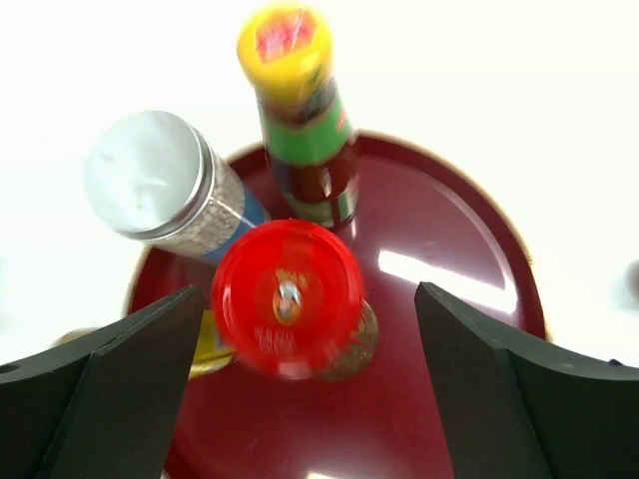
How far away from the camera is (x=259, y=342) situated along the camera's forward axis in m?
0.164

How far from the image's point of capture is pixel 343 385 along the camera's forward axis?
29.0 cm

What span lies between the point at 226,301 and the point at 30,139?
309mm

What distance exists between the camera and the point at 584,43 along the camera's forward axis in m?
0.324

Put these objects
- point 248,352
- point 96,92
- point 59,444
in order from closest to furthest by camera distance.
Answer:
point 59,444 → point 248,352 → point 96,92

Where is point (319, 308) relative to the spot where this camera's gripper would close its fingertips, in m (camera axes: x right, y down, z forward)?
(0.004, 0.008, 0.017)

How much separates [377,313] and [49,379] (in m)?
0.249

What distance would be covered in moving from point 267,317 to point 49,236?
268mm

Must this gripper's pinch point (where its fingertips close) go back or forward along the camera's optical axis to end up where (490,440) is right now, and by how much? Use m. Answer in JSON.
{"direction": "back", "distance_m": 0.065}

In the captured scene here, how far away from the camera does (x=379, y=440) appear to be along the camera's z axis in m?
0.280

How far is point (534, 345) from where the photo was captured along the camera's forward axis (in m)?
0.085

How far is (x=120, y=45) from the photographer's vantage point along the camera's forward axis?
35.8cm

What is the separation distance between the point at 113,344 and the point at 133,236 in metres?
0.090

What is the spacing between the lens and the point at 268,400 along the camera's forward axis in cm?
29.2

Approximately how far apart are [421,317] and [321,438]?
18.6cm

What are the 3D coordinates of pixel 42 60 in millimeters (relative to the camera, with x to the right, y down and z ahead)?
(-260, -171, 362)

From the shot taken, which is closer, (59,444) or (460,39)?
(59,444)

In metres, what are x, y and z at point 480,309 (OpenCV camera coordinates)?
(0.118, 0.050, 0.291)

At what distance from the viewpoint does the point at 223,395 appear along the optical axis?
0.966ft

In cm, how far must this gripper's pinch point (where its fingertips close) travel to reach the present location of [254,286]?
3.2

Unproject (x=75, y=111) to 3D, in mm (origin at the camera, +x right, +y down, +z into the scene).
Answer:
(-222, -119, 350)

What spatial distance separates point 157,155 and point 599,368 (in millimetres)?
167

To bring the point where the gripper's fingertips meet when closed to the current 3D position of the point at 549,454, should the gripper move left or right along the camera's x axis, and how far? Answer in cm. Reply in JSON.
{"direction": "right", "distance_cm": 4.3}

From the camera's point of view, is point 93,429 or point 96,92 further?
point 96,92

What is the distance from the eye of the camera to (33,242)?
33.1cm

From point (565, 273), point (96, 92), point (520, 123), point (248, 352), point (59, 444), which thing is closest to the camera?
point (59, 444)
